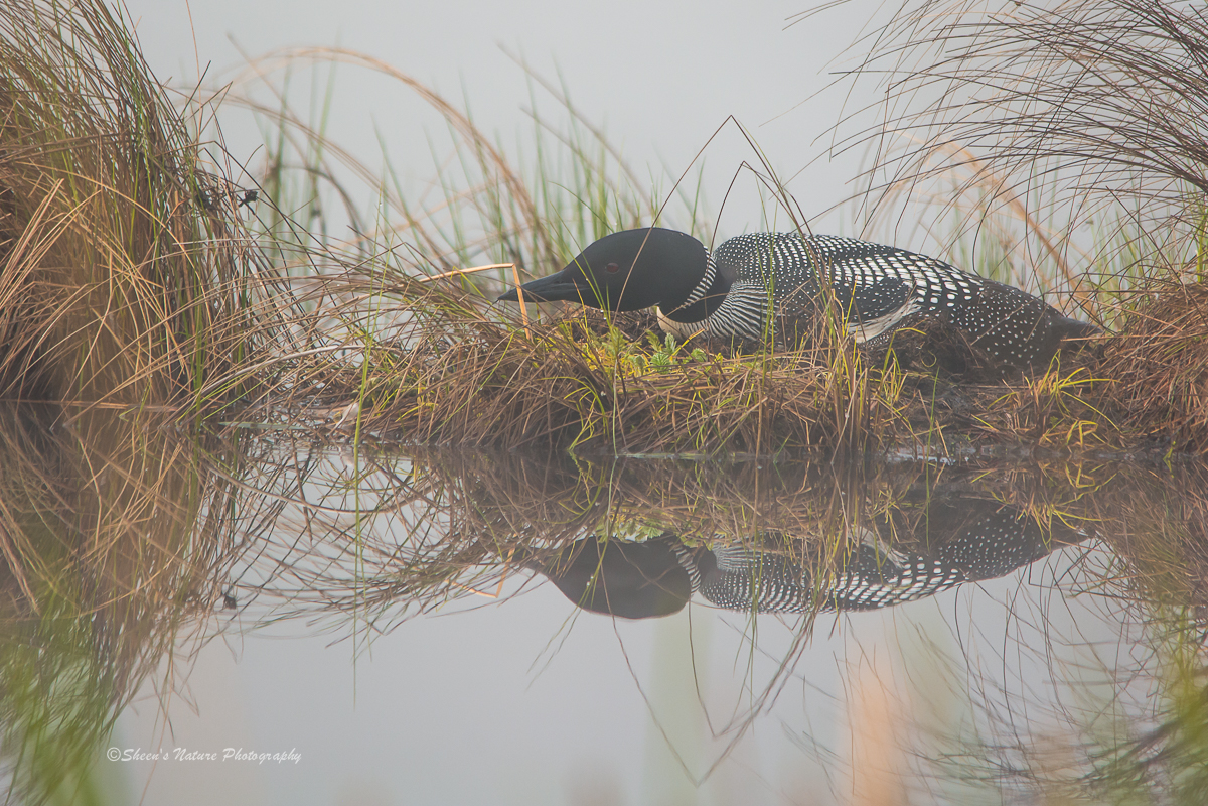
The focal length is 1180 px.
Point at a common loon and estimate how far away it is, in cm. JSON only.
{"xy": [798, 285], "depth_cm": 140.1}
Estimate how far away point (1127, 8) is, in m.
1.088
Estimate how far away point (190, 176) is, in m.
1.277
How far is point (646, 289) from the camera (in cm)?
136.3
